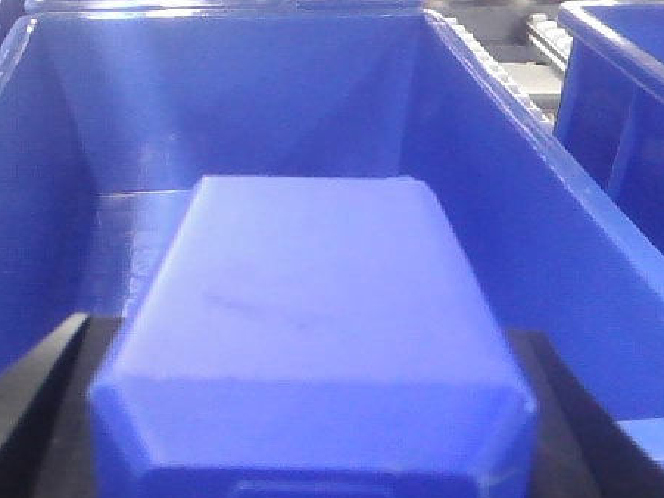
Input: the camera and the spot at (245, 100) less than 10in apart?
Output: no
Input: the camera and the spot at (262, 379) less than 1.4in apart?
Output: no
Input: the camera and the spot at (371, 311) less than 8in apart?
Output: yes
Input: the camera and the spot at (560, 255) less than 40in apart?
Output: yes
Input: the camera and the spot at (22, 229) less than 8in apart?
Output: no
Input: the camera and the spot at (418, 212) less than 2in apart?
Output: no
